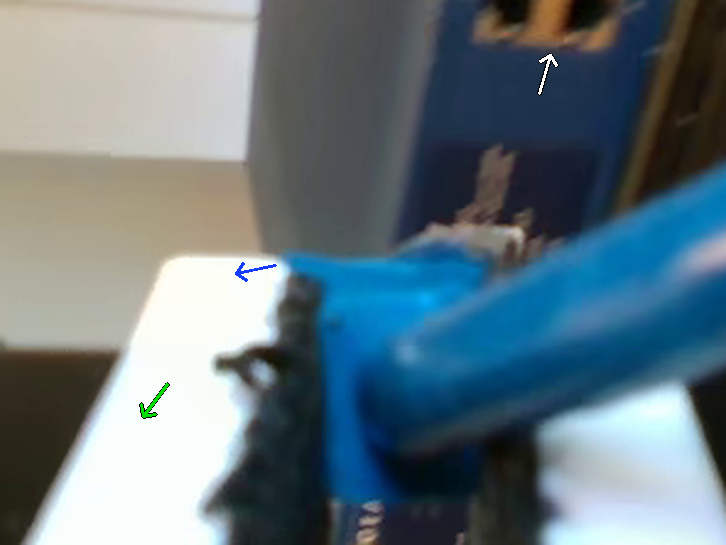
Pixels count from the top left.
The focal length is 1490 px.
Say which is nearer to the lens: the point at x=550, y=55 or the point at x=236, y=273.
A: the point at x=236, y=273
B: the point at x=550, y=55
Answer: A
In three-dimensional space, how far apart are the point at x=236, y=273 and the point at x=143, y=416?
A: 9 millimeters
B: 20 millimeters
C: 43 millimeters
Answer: B
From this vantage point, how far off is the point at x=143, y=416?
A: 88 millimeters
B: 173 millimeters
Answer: A
